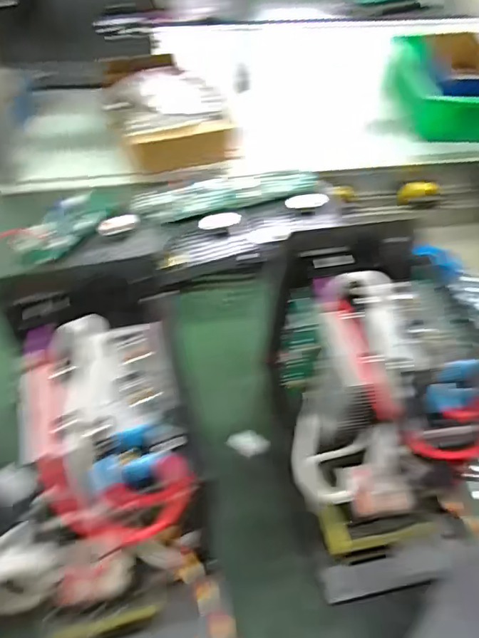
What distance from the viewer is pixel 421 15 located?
116.2cm

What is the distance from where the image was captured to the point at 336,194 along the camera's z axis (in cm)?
65.9

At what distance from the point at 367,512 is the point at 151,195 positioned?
0.425m

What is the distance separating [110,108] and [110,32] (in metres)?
0.242

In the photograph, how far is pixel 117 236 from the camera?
56.1cm

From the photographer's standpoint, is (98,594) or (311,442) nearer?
(98,594)

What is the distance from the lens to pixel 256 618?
335 mm

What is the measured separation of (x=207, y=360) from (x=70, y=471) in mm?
195

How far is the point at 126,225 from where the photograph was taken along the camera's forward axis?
1.873 feet

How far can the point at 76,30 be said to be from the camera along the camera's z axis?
0.845m

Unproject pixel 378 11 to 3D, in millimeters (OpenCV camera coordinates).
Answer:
(324, -716, 1167)

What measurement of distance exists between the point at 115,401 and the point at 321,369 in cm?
14.1

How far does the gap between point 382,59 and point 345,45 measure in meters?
0.086

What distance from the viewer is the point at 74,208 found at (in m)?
0.576

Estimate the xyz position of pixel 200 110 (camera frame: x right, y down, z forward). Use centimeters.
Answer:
(-5.2, -28.1, 67.7)

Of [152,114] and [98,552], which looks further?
[152,114]

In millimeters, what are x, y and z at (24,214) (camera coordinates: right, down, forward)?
(-318, -155, 744)

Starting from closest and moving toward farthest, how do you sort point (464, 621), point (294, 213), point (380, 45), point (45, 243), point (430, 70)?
point (464, 621)
point (45, 243)
point (294, 213)
point (430, 70)
point (380, 45)

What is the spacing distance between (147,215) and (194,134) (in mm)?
157

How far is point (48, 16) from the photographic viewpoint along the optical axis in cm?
81.1

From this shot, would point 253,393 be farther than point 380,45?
No

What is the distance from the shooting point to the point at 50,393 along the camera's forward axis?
29.7 centimetres

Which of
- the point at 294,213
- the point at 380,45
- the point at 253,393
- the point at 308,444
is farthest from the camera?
the point at 380,45
